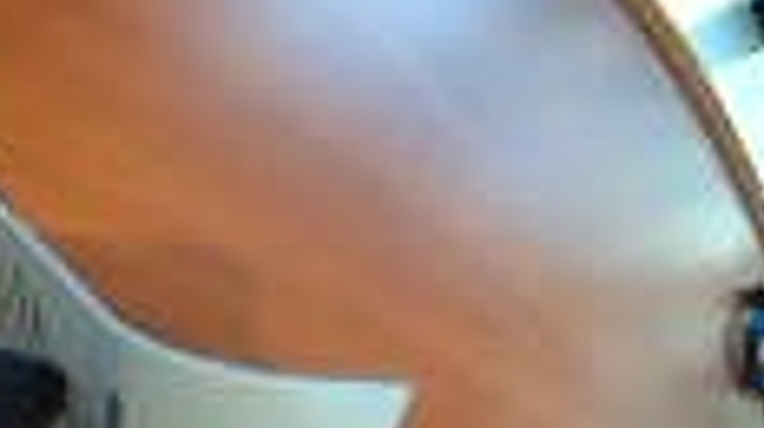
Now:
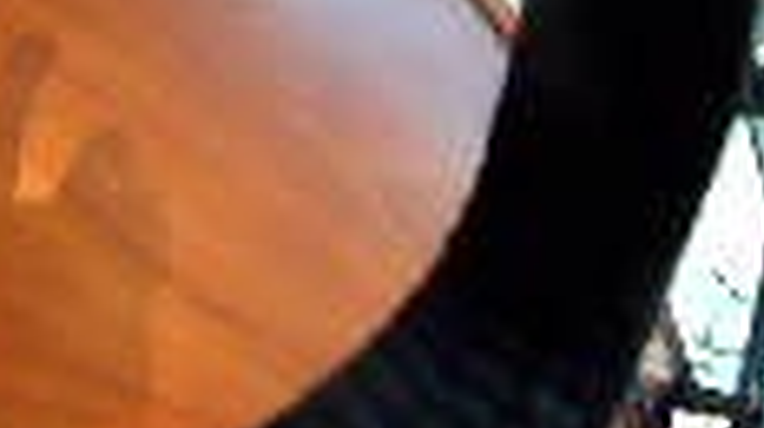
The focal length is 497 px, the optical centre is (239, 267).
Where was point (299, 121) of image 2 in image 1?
out of view
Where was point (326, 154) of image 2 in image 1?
[221, 39]
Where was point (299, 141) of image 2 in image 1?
[155, 17]
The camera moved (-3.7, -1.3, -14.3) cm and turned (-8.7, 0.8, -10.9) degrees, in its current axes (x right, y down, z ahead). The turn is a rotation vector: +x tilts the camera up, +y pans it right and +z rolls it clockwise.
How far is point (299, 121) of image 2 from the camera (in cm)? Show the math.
In image 1: out of view, so can't triangulate
Depth by eye ≈ 23.6 cm
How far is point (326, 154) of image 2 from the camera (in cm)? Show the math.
In image 1: (221, 39)
Lens distortion: too large to triangulate
Depth by eye ≈ 24.4 cm
